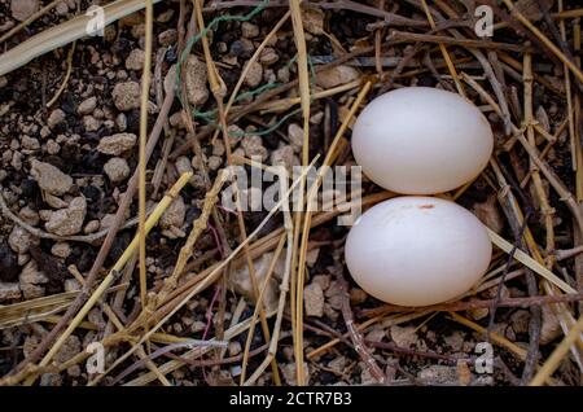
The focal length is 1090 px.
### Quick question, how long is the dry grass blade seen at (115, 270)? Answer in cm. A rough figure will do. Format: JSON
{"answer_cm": 7}

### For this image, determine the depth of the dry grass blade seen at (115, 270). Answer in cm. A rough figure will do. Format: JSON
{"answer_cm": 29}

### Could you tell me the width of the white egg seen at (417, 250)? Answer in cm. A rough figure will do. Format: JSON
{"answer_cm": 3}

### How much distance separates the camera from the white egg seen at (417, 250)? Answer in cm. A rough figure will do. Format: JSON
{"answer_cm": 28}

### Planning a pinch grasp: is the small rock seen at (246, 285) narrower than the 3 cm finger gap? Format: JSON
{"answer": true}

